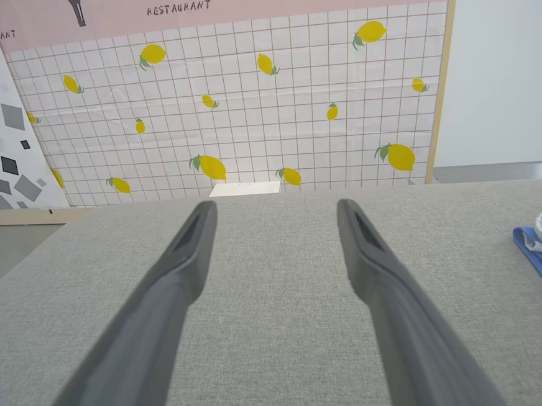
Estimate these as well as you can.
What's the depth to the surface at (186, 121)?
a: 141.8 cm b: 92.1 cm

b

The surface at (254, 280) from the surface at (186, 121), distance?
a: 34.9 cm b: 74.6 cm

b

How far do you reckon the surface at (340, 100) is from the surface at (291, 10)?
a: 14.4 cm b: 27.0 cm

b

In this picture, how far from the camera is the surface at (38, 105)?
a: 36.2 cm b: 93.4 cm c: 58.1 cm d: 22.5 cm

b

